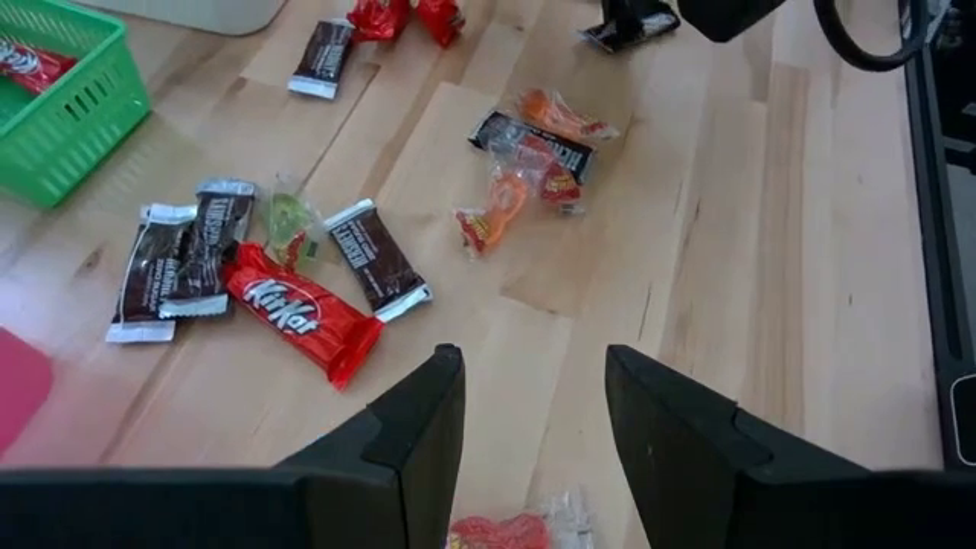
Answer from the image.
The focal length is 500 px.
To place the red candy at (324, 327) at the red-wrapped candy at (32, 66), the robot would have to move it horizontally to the left in the image.
Sliding the red candy at (324, 327) over to the red-wrapped candy at (32, 66) would move it in the image in this vertical direction: up.
